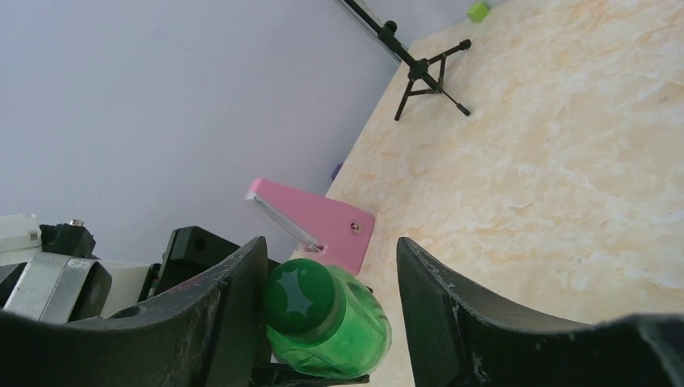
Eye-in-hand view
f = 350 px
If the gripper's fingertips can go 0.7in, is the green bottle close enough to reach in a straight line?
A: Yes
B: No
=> B
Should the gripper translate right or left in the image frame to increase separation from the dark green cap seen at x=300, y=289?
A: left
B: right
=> B
